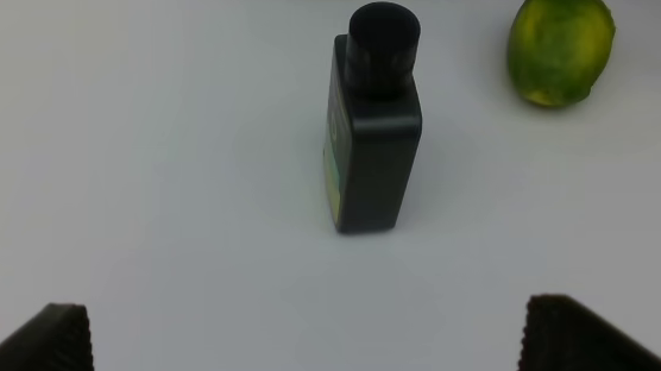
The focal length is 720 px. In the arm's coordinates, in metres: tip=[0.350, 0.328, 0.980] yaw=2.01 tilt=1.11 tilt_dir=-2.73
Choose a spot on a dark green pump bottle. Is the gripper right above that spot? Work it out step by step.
Dark green pump bottle: at (373, 107)
Spot straight below the gripper: below the image
Gap right in the image ~ 0.046 m
Gap up in the image ~ 0.174 m
Image right, in the arm's axes = (cos(yaw), sin(yaw)) = (cos(2.01), sin(2.01)) = (-0.425, 0.905)
Image up, in the arm's axes = (-sin(yaw), cos(yaw)) = (-0.905, -0.425)
Move = gap right * image right + gap up * image up = 0.046 * (-0.425, 0.905) + 0.174 * (-0.905, -0.425) = (-0.177, -0.032) m
Target = tip + move = (0.350, 0.328) + (-0.177, -0.032) = (0.173, 0.296) m
Length of the move = sqrt((-0.177)**2 + (-0.032)**2) = 0.180 m
Lined up (within 0.02 m)? 0.180 >= 0.02, so no
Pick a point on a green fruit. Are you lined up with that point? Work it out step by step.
Green fruit: at (564, 30)
Spot straight below the gripper: below the image
Gap right in the image ~ 0.174 m
Gap up in the image ~ 0.276 m
Image right, in the arm's axes = (cos(yaw), sin(yaw)) = (cos(2.01), sin(2.01)) = (-0.425, 0.905)
Image up, in the arm's axes = (-sin(yaw), cos(yaw)) = (-0.905, -0.425)
Move = gap right * image right + gap up * image up = 0.174 * (-0.425, 0.905) + 0.276 * (-0.905, -0.425) = (-0.324, 0.040) m
Target = tip + move = (0.350, 0.328) + (-0.324, 0.040) = (0.026, 0.368) m
Length of the move = sqrt((-0.324)**2 + 0.040**2) = 0.326 m
Lined up (within 0.02 m)? 0.326 >= 0.02, so no
